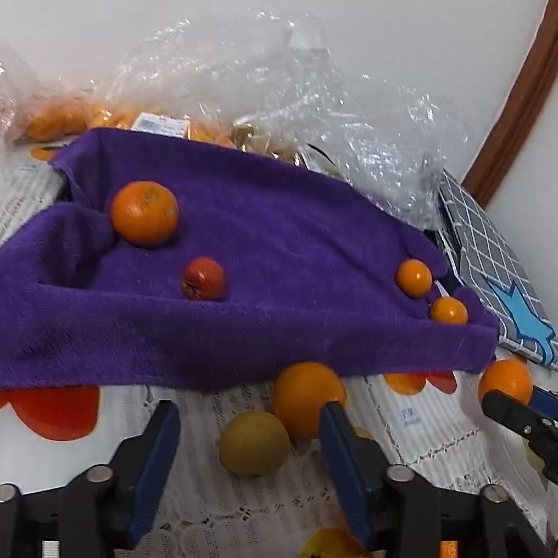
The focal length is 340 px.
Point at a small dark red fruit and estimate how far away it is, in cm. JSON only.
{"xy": [205, 277], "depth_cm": 16.7}
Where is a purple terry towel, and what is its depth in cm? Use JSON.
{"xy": [67, 304], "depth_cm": 11.1}
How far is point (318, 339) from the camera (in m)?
0.158
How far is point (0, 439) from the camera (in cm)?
9.7
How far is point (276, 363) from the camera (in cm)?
15.8
